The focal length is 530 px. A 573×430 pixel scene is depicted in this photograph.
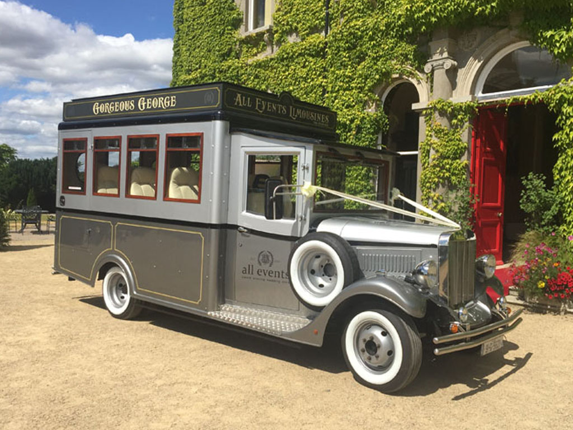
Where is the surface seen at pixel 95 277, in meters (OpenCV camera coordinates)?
(-2.68, 0.87, 7.39)

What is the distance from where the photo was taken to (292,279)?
5242 mm

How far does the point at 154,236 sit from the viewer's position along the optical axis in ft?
21.5

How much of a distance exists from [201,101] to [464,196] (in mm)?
5626

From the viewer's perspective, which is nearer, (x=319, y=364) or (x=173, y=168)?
(x=319, y=364)

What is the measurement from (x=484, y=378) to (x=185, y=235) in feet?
11.6

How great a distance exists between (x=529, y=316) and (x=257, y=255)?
4389 millimetres

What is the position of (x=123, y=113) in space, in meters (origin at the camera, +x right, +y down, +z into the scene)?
(-2.17, -1.34, 7.03)

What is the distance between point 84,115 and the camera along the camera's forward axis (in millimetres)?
7590

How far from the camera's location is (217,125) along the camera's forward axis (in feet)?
19.3

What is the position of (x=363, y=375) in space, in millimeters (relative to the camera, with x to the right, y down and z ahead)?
(691, 1439, 4738)

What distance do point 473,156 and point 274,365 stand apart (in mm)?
6351

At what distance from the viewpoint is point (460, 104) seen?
32.2ft

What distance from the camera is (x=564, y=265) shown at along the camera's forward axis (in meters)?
7.81

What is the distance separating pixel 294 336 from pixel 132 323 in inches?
112

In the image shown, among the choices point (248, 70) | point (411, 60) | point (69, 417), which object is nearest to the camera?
point (69, 417)

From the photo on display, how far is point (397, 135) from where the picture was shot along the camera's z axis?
41.0 ft

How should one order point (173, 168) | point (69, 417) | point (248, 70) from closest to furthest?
1. point (69, 417)
2. point (173, 168)
3. point (248, 70)

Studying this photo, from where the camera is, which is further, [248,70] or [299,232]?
[248,70]

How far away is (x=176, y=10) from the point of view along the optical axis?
16.9 m

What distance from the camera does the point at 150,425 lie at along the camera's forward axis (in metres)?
3.86

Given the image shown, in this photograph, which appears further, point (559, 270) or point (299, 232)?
point (559, 270)

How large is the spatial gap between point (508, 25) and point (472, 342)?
22.2 feet
